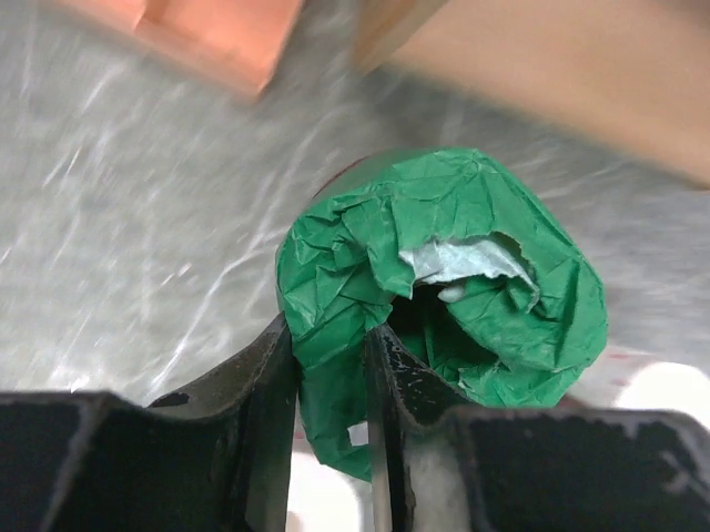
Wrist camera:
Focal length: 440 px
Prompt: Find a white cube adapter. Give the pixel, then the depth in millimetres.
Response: No white cube adapter visible.

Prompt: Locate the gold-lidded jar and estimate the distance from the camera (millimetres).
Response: Can't see any gold-lidded jar.

